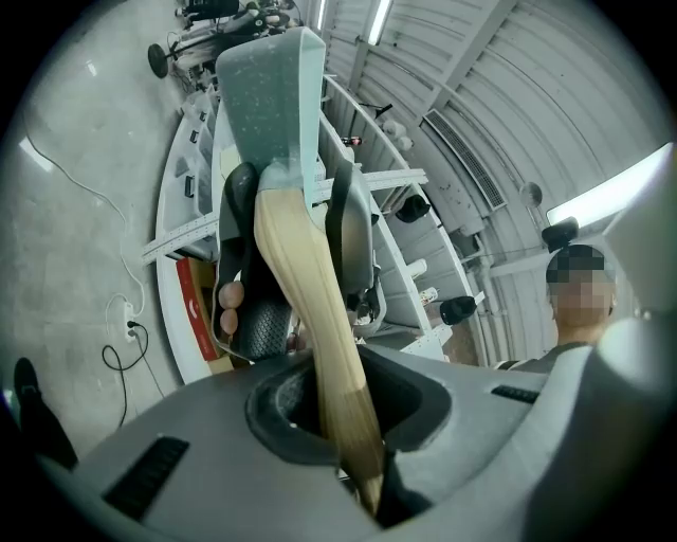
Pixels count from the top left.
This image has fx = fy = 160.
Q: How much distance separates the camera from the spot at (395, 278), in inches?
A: 36 in.
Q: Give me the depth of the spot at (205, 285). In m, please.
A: 0.84 m.
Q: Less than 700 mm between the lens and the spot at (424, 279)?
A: No.
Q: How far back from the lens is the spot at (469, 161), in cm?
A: 107 cm.
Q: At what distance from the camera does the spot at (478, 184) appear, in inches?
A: 43 in.
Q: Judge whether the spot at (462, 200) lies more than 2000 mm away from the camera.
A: No.
